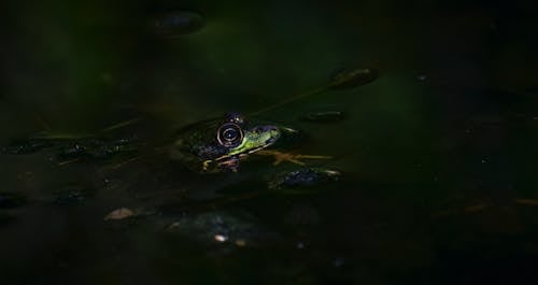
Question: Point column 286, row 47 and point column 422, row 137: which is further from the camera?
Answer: Point column 286, row 47.

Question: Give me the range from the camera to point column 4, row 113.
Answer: About 0.444 m.

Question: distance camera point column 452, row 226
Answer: About 0.366 m.

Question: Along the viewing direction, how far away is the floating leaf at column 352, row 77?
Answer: About 0.447 m.

